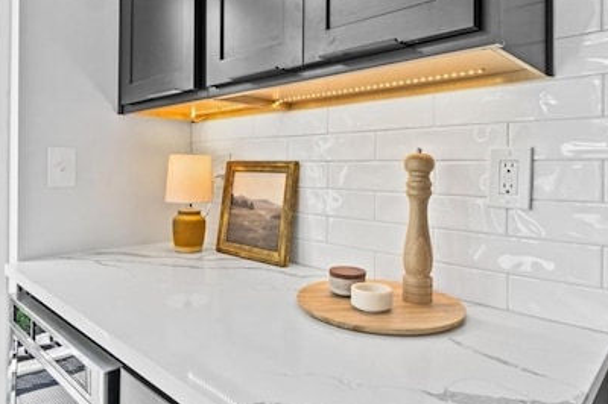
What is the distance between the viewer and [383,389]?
67 cm

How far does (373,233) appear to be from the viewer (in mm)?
1281

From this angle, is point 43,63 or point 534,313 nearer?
point 534,313

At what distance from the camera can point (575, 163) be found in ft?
3.14

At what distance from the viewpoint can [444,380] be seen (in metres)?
0.71

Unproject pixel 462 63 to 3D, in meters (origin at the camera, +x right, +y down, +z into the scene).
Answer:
(0.30, -0.27, 0.92)

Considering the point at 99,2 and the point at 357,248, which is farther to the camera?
the point at 99,2

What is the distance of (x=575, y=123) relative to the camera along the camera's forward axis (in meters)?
0.95

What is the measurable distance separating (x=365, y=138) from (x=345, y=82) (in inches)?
8.3

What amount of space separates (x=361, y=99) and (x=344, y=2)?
381 millimetres

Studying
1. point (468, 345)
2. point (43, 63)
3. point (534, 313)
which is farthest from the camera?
point (43, 63)

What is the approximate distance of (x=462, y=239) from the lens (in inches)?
43.9

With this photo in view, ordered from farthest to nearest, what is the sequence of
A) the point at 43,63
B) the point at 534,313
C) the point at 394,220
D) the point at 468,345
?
the point at 43,63 → the point at 394,220 → the point at 534,313 → the point at 468,345

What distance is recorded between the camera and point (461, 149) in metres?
1.11

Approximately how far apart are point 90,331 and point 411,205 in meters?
0.72

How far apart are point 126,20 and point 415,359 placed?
147cm

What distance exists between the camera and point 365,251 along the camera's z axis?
4.26ft

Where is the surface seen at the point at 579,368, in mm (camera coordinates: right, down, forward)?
(427, 258, 790)

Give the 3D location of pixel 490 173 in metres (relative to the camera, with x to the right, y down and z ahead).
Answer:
(0.40, -0.06, 1.06)

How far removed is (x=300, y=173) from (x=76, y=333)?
0.77 meters

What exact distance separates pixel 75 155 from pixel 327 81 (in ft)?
3.26

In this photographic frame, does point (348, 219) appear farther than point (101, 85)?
No

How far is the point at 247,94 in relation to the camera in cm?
130
